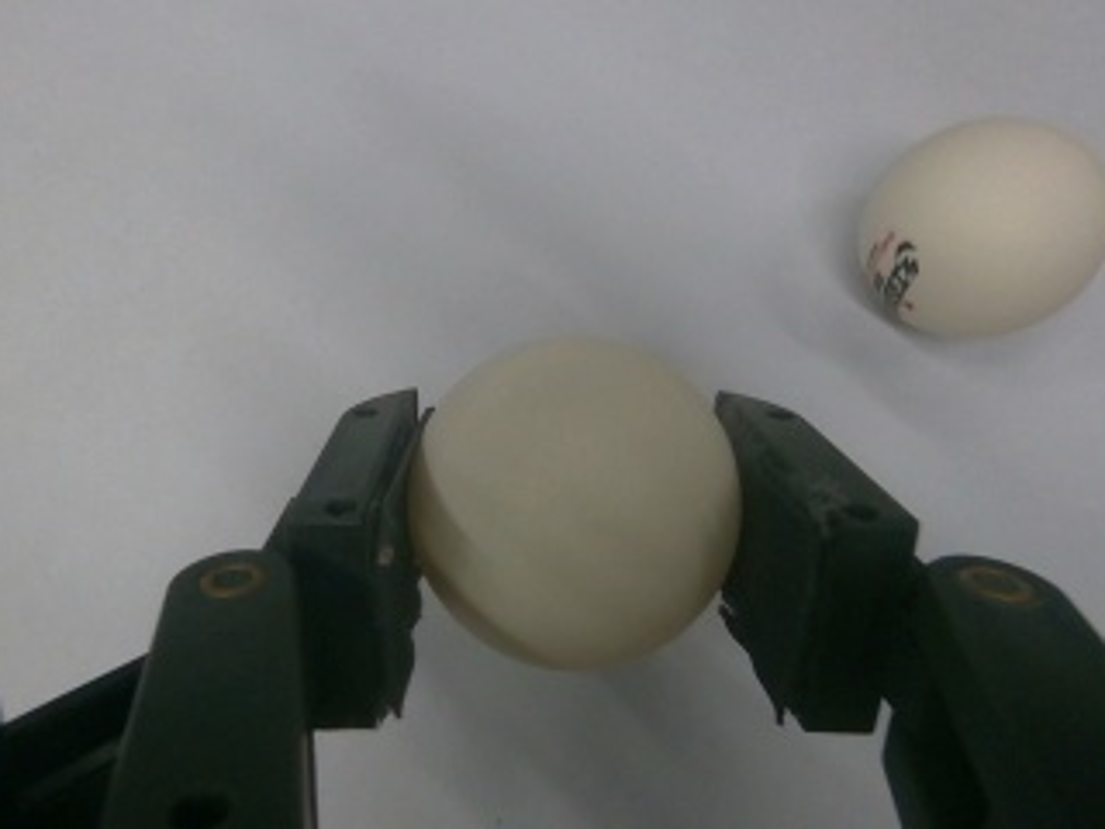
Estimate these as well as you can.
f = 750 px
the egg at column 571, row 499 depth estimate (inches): 3.2
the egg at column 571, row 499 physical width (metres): 0.037
